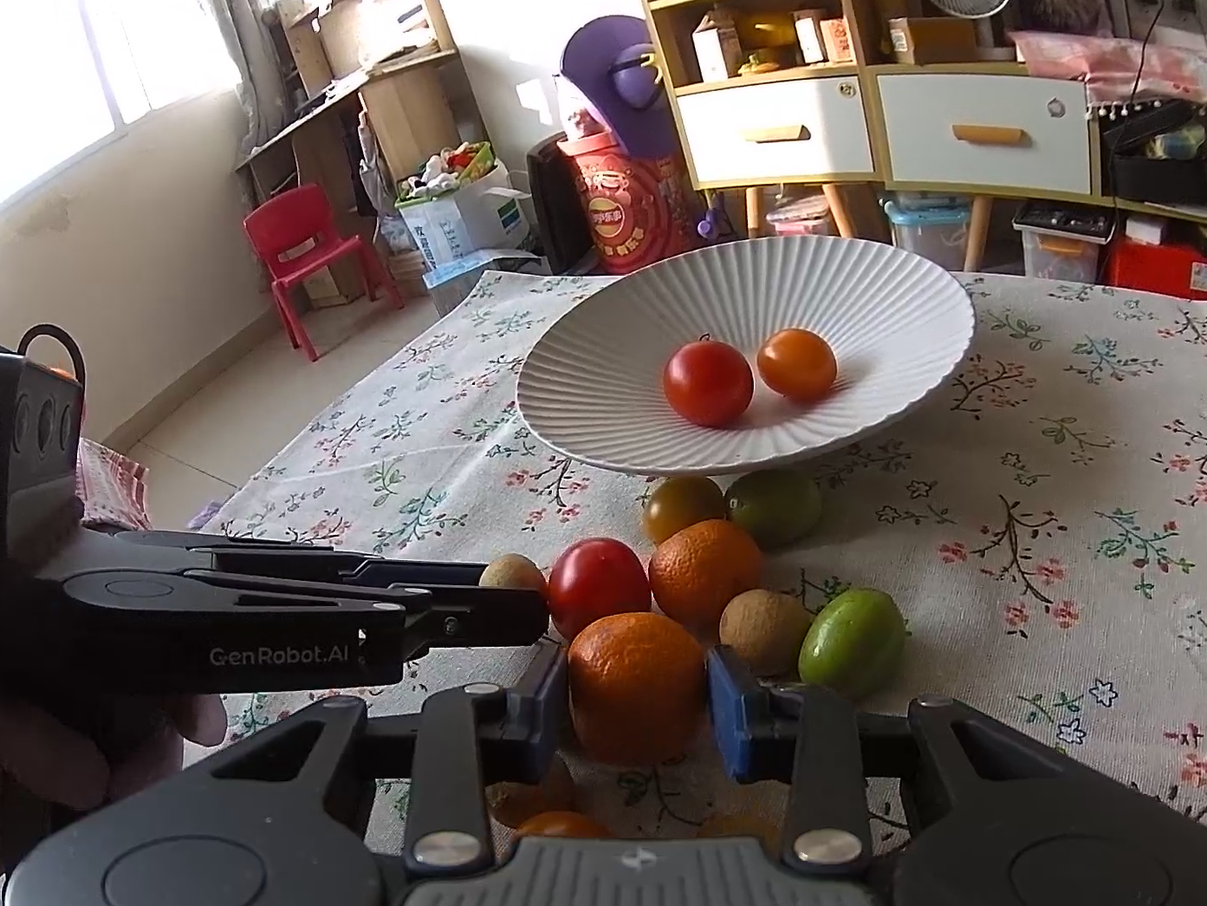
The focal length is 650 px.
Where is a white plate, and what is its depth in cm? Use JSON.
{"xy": [893, 318], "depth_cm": 27.5}
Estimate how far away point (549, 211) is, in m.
1.341
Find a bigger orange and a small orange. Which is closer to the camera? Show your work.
Bigger orange: pixel (639, 698), depth ≈ 13.1 cm
Small orange: pixel (706, 564), depth ≈ 19.5 cm
Depths: 13.1 < 19.5
Answer: bigger orange
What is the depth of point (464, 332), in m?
0.484
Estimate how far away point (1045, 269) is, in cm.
92.4
